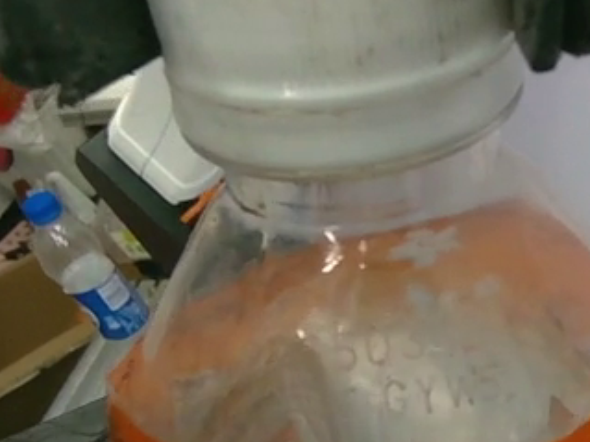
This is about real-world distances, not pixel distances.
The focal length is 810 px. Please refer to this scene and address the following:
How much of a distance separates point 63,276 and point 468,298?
83.9cm

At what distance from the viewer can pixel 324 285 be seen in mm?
69

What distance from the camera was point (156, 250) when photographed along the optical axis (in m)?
0.469

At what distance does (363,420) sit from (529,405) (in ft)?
0.048

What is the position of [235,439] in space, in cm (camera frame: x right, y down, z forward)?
(-0.5, 1.9, 7.2)

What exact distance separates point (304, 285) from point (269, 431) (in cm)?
1.3

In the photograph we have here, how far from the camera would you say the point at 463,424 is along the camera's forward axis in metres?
0.067

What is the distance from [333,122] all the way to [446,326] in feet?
0.067

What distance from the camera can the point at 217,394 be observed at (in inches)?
2.89

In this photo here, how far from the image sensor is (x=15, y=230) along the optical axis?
283.5 centimetres

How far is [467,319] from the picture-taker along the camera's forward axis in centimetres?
6.7

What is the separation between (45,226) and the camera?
83.8cm

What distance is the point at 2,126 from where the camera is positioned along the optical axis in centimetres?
264.6

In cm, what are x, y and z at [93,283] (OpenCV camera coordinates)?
(-19.6, 6.4, 87.3)

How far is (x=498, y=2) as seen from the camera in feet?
0.189

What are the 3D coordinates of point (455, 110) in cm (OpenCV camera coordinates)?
(1.2, -0.8, 6.0)

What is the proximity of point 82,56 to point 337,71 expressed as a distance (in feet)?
0.059
